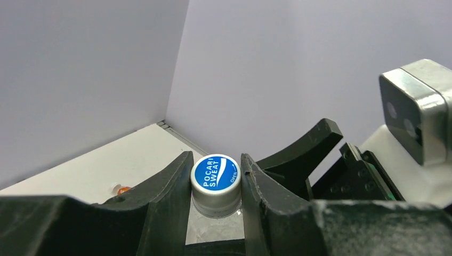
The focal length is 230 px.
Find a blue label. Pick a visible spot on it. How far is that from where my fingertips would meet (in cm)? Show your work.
Where the fingertips would meet: at (216, 157), depth ≈ 14.9 cm
Blue label: at (215, 172), depth ≈ 13.1 cm
Forward = object depth - fingertip depth = 13.1 - 14.9 = -1.8 cm
Right of the fingertips ≈ 0.0 cm
Down from the fingertips ≈ 0.6 cm
Total distance = sqrt(forward^2 + right^2 + down^2) = sqrt((-1.8)^2 + 0.0^2 + 0.6^2) = 1.9 cm
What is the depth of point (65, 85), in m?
0.66
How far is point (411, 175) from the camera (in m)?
0.12
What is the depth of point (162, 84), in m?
1.02
